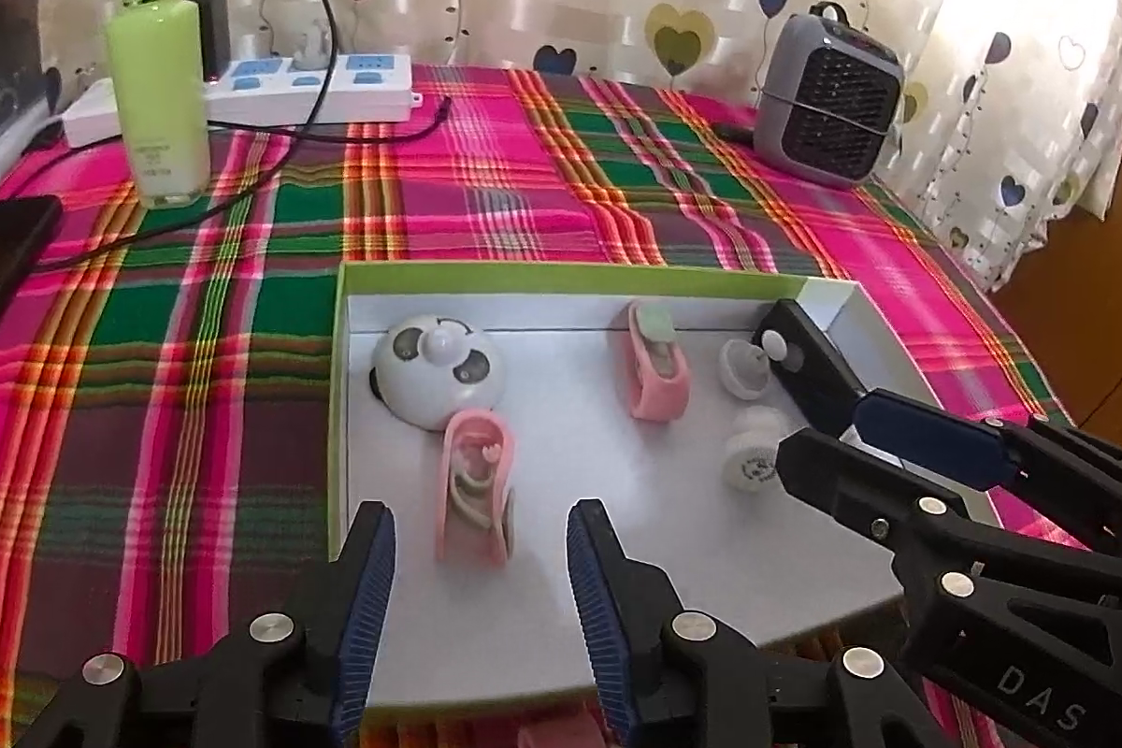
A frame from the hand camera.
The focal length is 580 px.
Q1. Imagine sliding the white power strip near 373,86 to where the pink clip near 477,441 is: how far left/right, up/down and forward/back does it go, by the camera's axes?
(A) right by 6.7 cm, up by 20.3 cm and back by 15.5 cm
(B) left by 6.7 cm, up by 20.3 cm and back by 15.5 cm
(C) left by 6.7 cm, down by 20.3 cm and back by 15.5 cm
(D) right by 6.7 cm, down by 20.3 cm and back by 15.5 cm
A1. (D) right by 6.7 cm, down by 20.3 cm and back by 15.5 cm

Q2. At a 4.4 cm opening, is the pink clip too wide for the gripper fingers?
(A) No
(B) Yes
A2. (A) No

